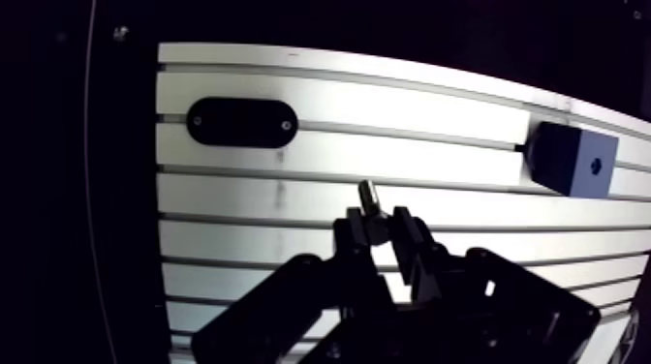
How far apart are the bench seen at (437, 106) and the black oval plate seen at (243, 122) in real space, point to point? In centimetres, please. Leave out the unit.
19.3
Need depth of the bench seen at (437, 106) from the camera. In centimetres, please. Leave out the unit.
35.8
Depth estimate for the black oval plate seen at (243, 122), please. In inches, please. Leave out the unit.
13.0
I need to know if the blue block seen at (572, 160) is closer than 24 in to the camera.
yes
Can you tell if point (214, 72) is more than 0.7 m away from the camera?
no
